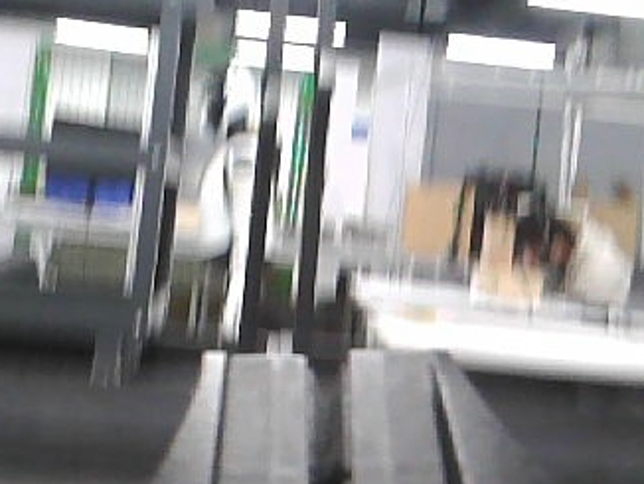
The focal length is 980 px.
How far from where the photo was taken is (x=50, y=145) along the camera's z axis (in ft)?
5.071

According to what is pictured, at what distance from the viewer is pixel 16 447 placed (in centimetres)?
98.9

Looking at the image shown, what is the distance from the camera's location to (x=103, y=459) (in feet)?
3.250

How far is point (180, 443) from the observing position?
9.2cm

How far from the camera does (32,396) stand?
1.009 m

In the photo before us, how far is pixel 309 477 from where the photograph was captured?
0.087m

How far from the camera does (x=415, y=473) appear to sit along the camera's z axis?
0.293 ft
